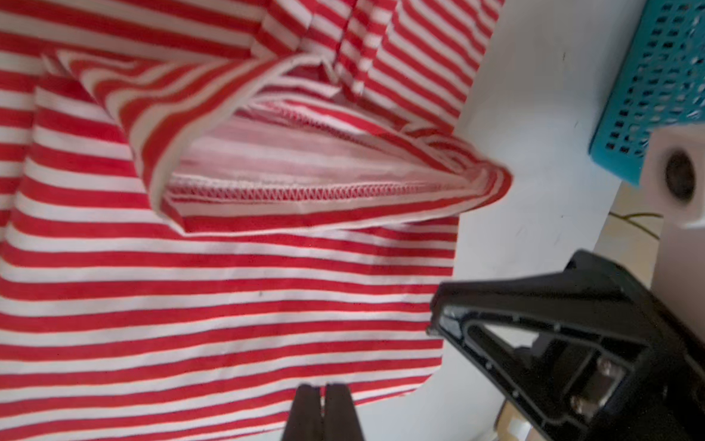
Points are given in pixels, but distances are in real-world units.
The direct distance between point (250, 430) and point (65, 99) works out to 6.8in.
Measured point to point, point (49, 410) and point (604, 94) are 19.2in apart.
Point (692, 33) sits 14.6in from the camera.
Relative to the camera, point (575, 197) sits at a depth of 18.6in.
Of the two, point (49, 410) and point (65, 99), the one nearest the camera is point (65, 99).
